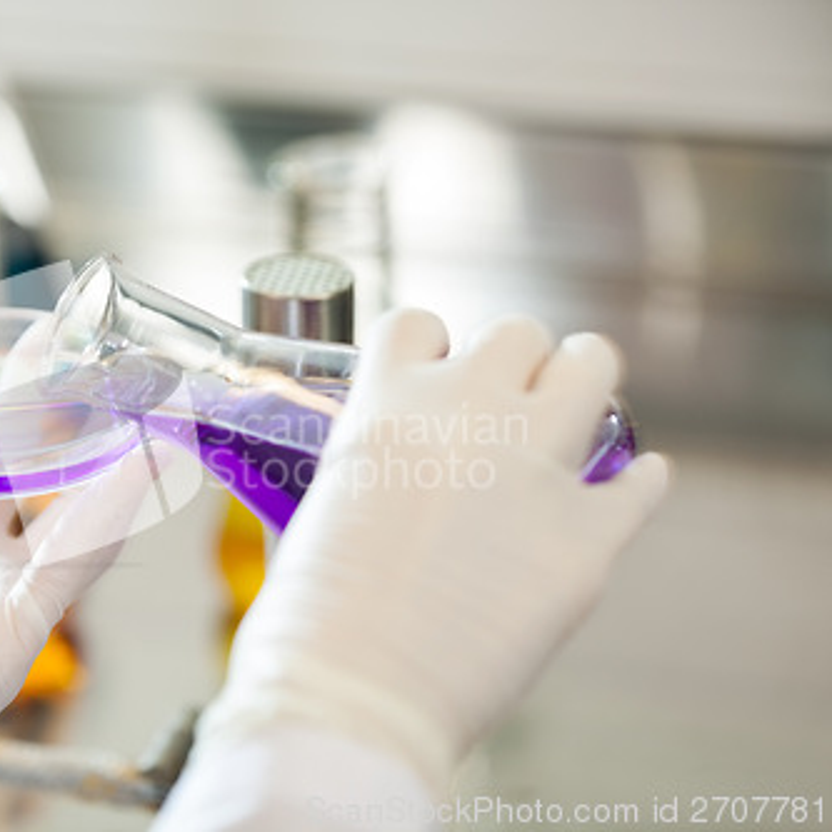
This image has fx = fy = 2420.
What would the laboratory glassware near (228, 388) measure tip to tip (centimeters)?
15.6 cm
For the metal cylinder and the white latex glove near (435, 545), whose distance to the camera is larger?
The metal cylinder
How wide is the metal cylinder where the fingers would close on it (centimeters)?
3.2 cm
